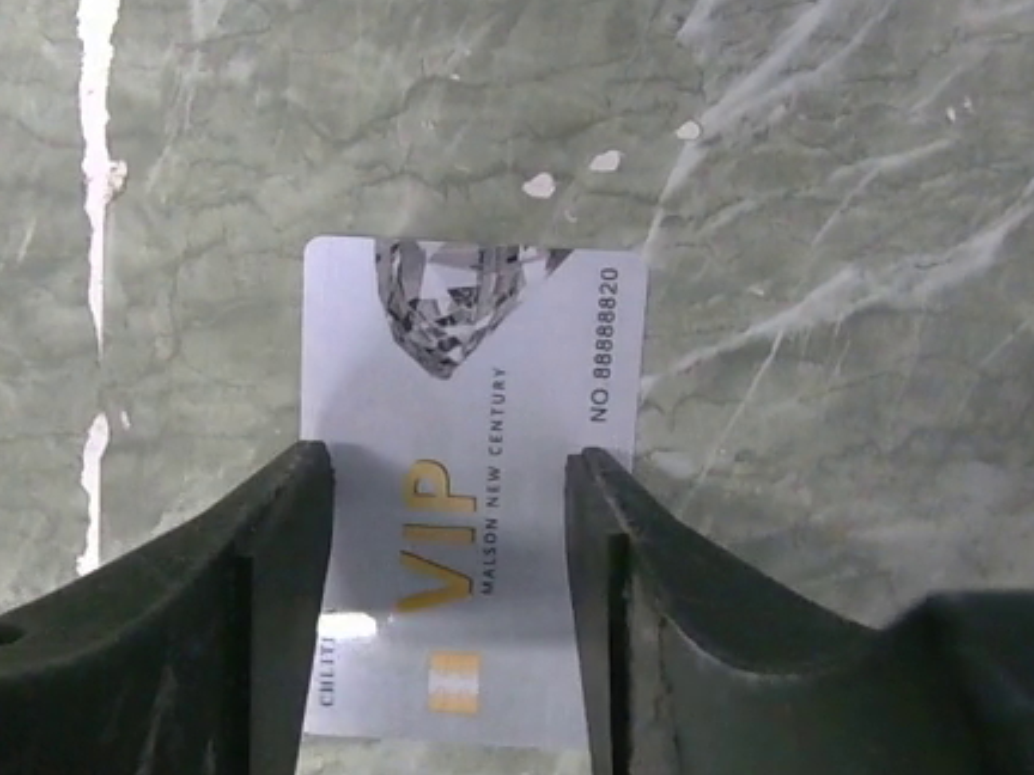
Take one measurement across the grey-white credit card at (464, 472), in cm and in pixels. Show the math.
Real span ≈ 8.5 cm
Edge pixels: (450, 740), (476, 248)
Span in pixels = √((476 - 450)² + (740 - 248)²) = 493 px
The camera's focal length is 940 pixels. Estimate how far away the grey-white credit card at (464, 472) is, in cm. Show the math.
Distance from the camera = focal length × real span / span in pixels = 940 × 8.5 / 493 = 16.2 cm
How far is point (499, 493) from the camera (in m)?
0.154
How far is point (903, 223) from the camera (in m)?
0.146
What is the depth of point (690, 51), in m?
0.142
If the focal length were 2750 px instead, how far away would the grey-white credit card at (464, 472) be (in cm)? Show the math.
Distance from the camera = focal length × real span / span in pixels = 2750 × 8.5 / 493 = 47.4 cm
